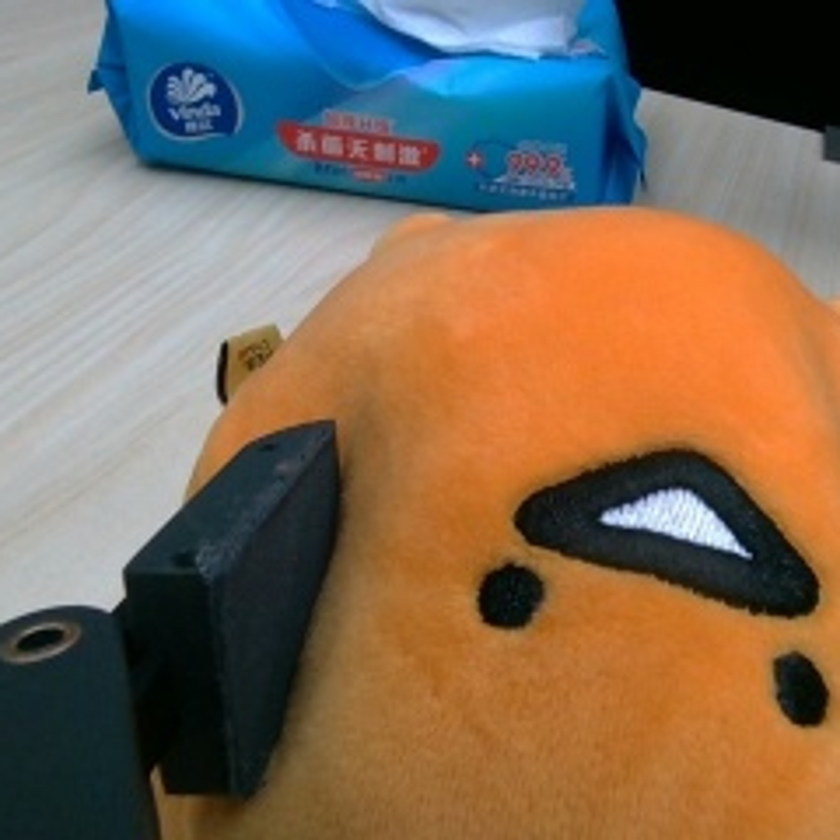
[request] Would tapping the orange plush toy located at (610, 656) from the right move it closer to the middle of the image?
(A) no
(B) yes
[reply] (B) yes
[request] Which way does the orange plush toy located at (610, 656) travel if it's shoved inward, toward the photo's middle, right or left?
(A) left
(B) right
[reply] (A) left
